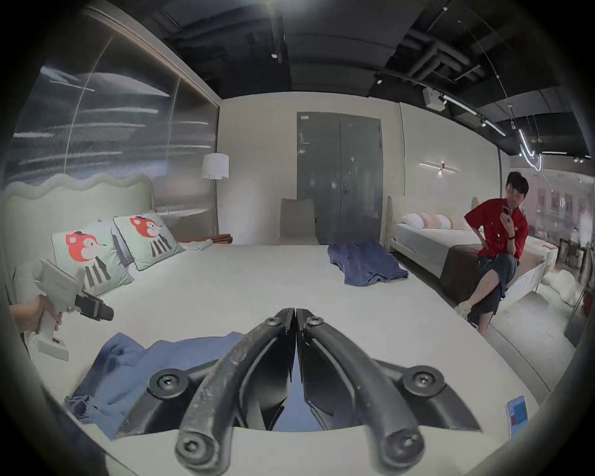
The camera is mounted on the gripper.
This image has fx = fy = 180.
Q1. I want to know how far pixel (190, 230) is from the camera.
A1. The camera is separated from pixel (190, 230) by 2.03 m.

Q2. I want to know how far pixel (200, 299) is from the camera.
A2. The camera is separated from pixel (200, 299) by 0.55 m.

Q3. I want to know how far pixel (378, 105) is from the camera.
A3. The camera is separated from pixel (378, 105) by 2.32 m.

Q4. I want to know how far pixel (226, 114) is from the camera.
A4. The camera is separated from pixel (226, 114) by 2.43 m.

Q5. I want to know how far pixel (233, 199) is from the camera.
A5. The camera is separated from pixel (233, 199) by 2.70 m.

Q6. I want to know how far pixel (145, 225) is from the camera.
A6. The camera is separated from pixel (145, 225) by 0.86 m.

